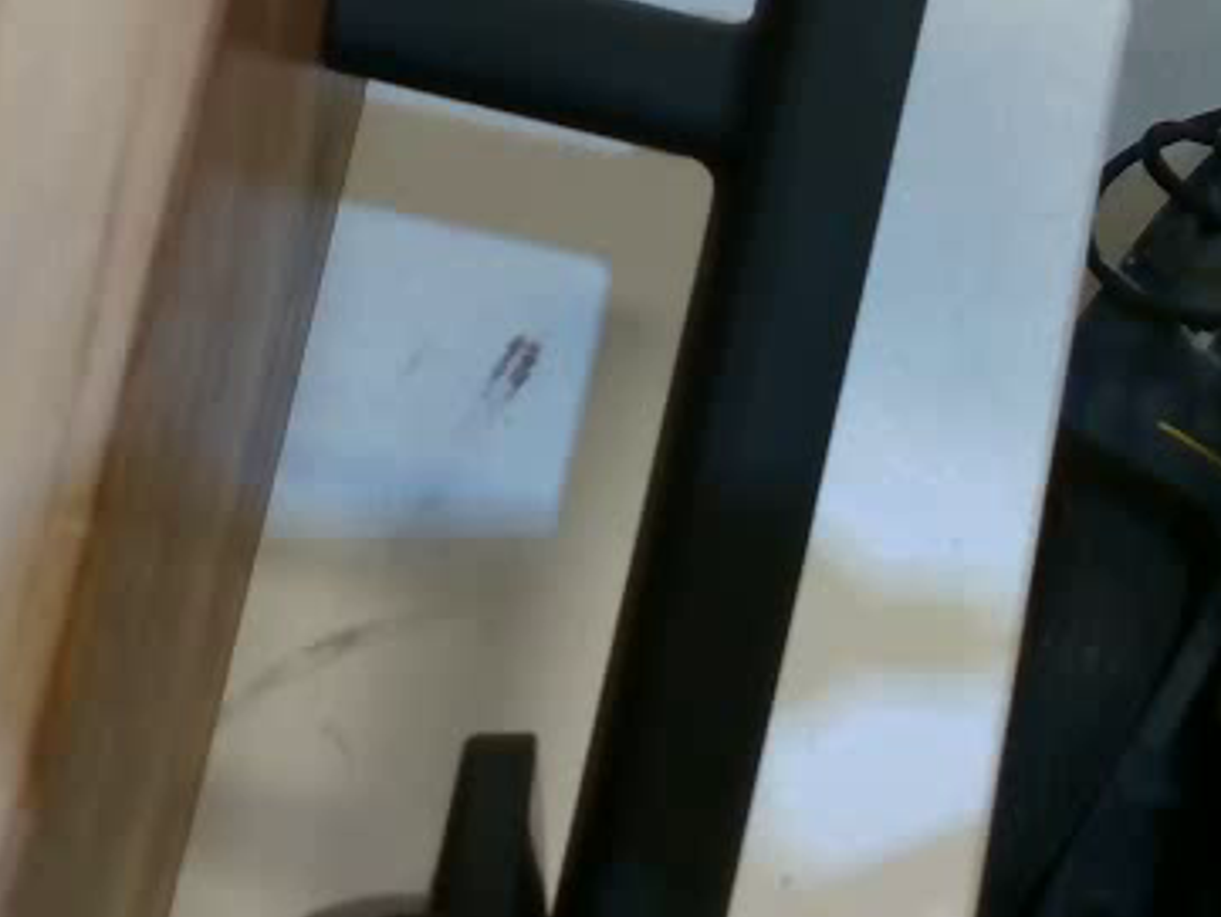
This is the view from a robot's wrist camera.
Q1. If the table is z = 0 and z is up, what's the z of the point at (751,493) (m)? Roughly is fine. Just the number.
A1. 0.08

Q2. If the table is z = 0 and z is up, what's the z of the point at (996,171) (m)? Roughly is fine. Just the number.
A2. 0.00

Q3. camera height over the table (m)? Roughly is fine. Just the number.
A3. 0.26

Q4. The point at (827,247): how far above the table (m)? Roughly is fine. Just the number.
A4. 0.08

